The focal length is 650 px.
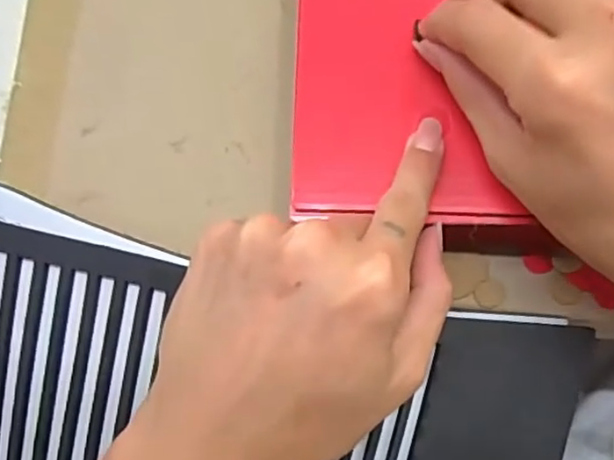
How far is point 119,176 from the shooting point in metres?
0.322

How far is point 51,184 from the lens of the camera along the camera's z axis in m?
0.327

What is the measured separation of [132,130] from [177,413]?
6.73 inches

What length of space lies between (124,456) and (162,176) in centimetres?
14.9

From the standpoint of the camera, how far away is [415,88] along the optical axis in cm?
26.3

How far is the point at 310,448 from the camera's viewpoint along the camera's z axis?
0.202 m

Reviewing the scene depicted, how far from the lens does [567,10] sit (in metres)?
0.196

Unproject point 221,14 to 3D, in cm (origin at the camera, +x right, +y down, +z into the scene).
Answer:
(-3.9, -10.2, 32.9)

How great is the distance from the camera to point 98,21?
0.342 m

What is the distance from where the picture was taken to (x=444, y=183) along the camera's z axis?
0.249 metres

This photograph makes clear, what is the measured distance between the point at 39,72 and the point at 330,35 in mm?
157

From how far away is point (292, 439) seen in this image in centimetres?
19.8

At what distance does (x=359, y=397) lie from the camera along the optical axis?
0.197m

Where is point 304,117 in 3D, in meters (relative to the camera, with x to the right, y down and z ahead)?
(0.000, -0.044, 0.267)

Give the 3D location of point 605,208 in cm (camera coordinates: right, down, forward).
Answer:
(9.3, -0.6, 19.5)
